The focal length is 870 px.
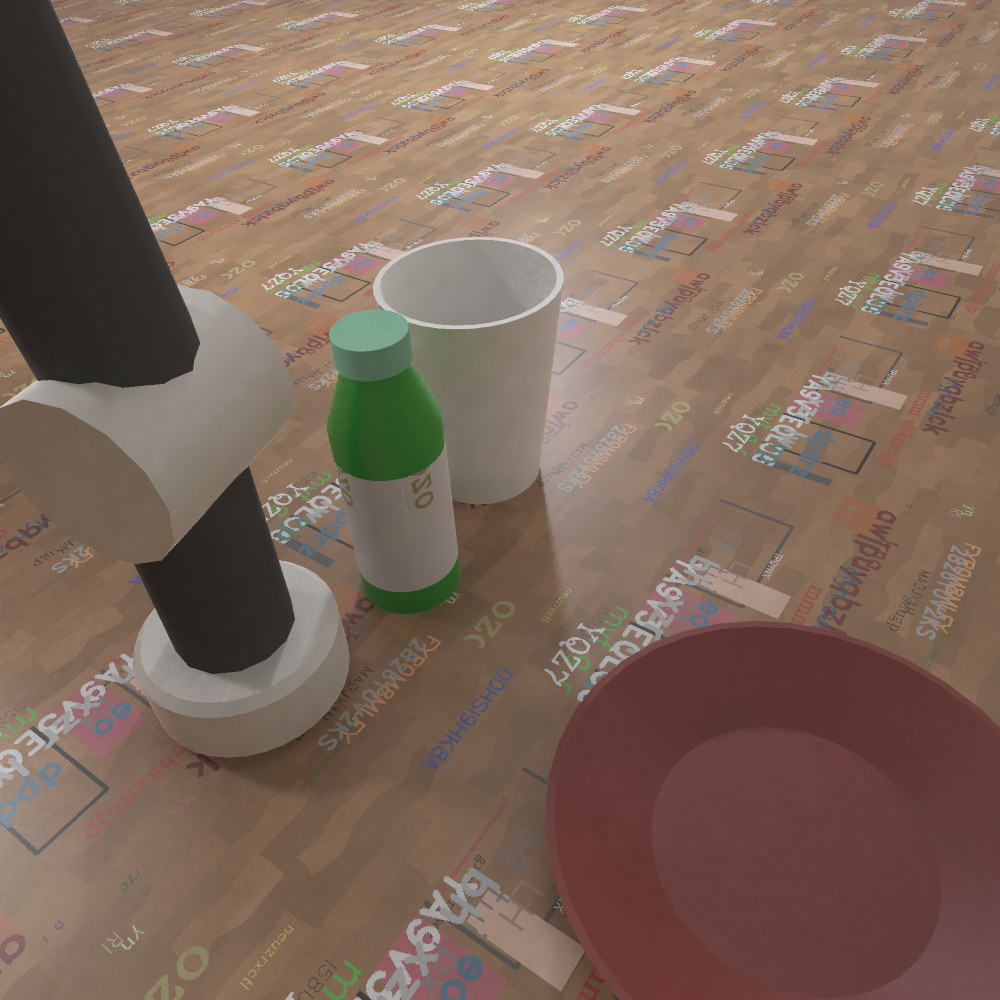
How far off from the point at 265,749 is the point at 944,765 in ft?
0.838

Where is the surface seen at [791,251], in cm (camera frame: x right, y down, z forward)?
(21.5, -18.4, 64.1)

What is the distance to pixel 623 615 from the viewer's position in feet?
1.282

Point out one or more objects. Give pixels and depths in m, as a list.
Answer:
- bottle (391, 465): 0.339 m

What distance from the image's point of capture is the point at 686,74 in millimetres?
963

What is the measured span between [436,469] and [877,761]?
0.203 meters

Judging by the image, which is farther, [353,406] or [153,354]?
[353,406]

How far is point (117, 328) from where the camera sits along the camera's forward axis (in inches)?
9.48

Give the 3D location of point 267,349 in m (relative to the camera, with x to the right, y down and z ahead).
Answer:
(-0.077, -0.050, 0.286)

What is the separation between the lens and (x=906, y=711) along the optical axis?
32.9 centimetres

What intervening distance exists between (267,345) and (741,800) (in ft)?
0.764

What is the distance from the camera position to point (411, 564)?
14.84 inches

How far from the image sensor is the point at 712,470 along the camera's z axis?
1.516 ft

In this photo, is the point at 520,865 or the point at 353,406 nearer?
the point at 520,865

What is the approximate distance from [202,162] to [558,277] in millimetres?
585

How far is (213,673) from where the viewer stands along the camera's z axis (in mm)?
334

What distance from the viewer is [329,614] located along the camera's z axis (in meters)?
0.355

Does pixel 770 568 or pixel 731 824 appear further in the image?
pixel 770 568
